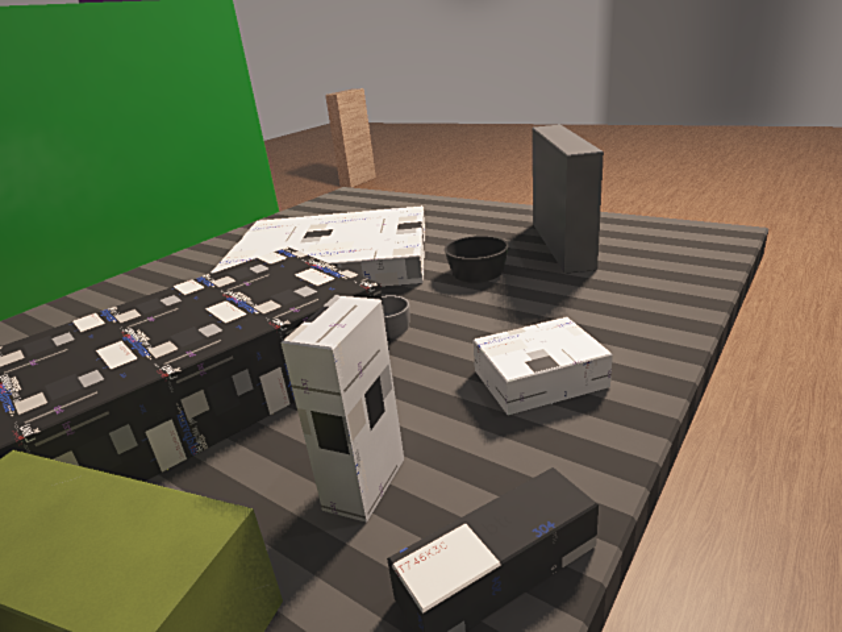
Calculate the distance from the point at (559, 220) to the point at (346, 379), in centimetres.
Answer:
Approx. 31cm.
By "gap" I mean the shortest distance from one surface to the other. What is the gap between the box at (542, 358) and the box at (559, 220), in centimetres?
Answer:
Approx. 12cm.
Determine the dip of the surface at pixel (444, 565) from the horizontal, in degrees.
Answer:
Approx. 0°.
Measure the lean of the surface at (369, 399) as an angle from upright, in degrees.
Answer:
Approx. 0°.
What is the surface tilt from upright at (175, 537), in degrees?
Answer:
Approx. 90°.
